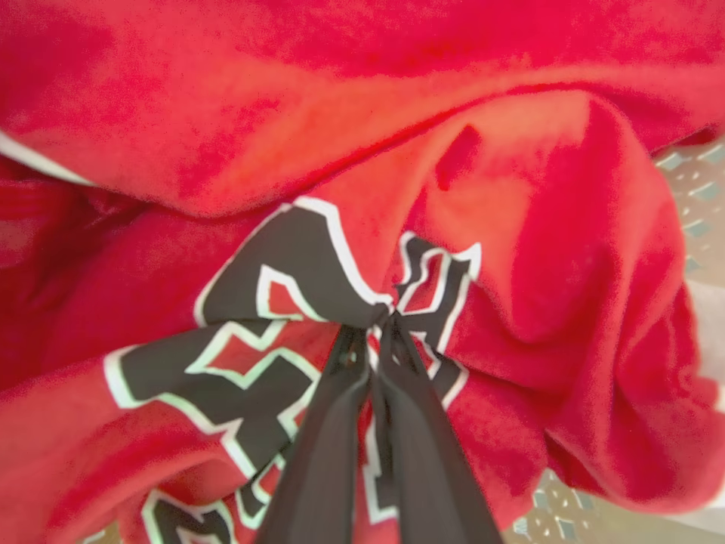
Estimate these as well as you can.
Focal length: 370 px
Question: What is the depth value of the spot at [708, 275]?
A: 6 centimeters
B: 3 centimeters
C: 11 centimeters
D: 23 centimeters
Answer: C

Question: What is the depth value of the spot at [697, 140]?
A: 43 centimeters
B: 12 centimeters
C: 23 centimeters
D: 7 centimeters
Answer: B

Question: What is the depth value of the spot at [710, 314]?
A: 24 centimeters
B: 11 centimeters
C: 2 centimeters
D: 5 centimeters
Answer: B

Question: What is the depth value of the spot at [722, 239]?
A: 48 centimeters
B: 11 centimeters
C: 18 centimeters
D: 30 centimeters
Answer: B

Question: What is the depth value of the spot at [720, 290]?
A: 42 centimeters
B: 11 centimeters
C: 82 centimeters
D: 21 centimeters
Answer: B

